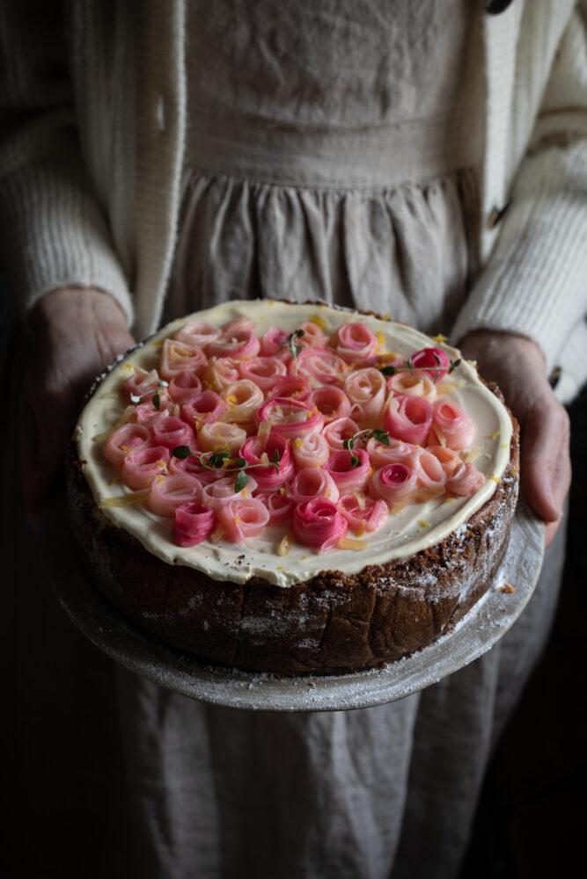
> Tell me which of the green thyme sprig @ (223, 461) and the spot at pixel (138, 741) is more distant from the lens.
The farther one is the spot at pixel (138, 741).
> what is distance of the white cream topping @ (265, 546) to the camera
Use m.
About 0.650 m from the camera.
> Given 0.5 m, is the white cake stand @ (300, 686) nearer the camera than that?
No
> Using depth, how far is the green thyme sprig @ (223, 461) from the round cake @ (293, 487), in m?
Straight line: 0.040 m.
